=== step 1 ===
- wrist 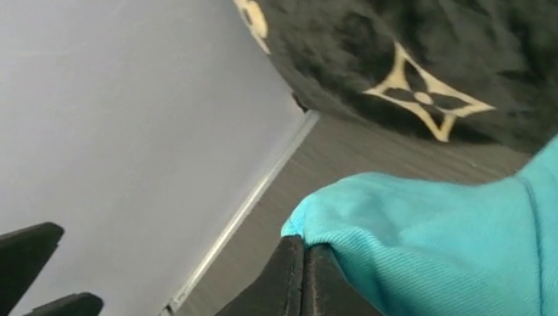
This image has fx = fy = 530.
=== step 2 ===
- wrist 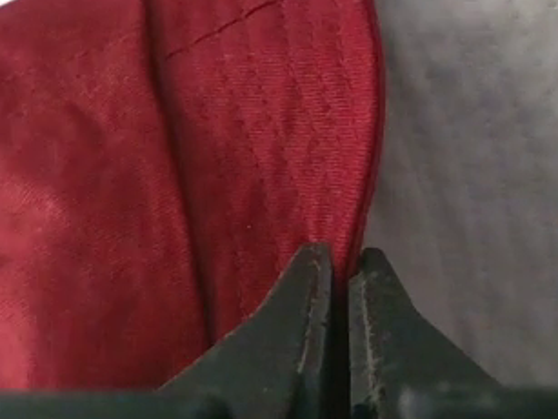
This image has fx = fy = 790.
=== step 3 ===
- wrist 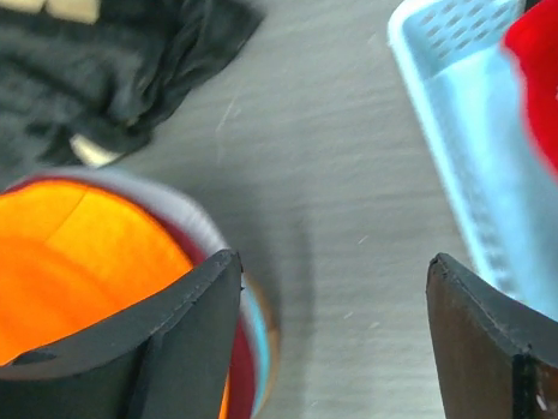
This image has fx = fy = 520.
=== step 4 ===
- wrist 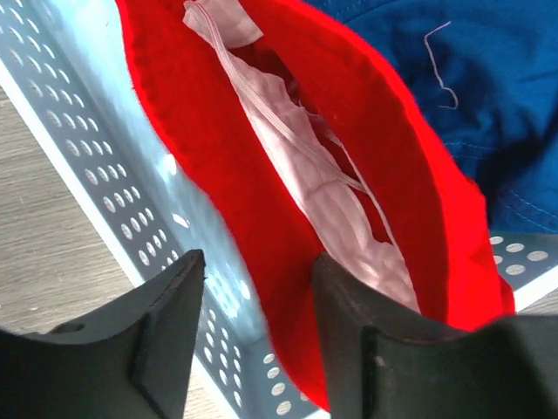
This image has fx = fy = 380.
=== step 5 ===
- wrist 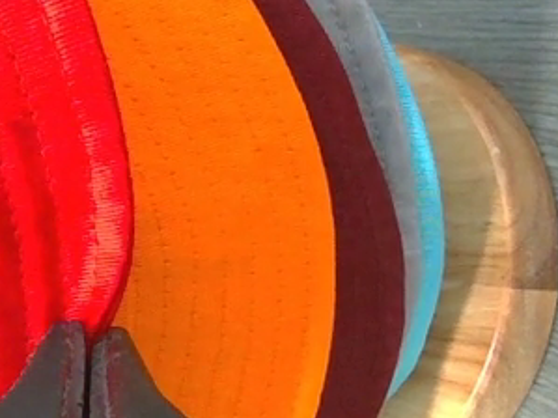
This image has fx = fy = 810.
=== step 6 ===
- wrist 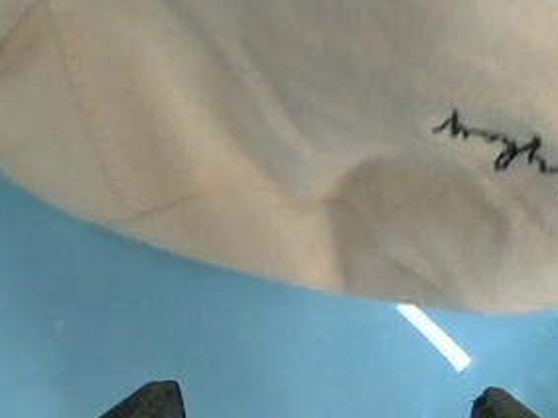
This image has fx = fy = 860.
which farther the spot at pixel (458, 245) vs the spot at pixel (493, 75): The spot at pixel (458, 245).
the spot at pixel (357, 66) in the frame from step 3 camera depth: 42.1 cm.
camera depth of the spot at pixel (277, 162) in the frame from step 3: 44.3 cm.
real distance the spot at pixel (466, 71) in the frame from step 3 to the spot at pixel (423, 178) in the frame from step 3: 8.6 cm.
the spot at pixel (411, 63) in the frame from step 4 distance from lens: 18.4 cm.
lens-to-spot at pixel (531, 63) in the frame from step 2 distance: 14.5 cm.
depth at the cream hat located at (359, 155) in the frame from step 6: 18.5 cm.
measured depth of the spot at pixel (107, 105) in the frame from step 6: 19.9 cm.
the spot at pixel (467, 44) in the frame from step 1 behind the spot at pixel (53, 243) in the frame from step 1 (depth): 7.3 cm.
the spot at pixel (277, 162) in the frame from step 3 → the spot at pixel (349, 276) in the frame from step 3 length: 11.6 cm.
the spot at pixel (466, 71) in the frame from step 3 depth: 37.4 cm.
